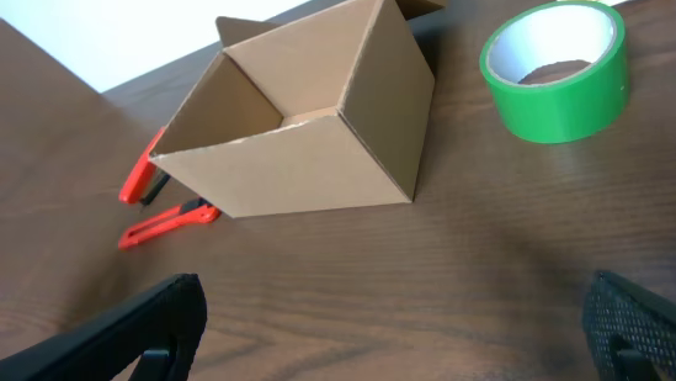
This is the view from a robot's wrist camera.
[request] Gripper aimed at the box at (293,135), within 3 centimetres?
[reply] No.
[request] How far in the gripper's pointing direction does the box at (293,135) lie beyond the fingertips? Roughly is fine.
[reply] 16 centimetres.
